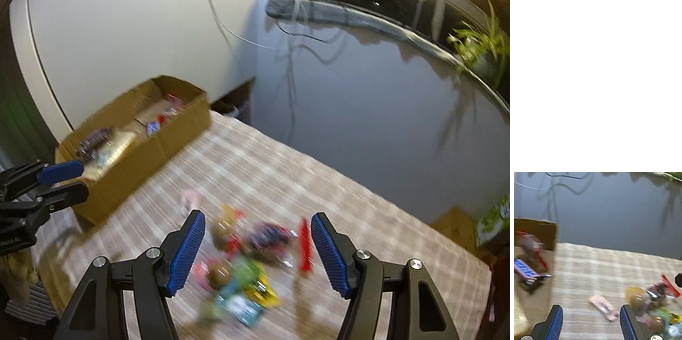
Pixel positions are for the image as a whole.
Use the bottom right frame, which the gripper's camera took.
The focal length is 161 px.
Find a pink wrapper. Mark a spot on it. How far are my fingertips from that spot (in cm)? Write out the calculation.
Where the fingertips would meet: at (591, 309), depth ≈ 13.1 cm
Pink wrapper: at (603, 306), depth ≈ 24.1 cm
Ahead = object depth - fingertip depth = 24.1 - 13.1 = 11.0 cm
Right of the fingertips ≈ 1.9 cm
Down from the fingertips ≈ 2.6 cm
Distance = √(ahead² + right² + down²) = √(11.0² + 1.9² + 2.6²) = 11.5 cm
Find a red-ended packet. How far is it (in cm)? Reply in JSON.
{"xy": [531, 248], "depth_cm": 24.7}
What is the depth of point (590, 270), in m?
0.301
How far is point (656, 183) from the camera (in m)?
0.627
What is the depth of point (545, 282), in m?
0.255
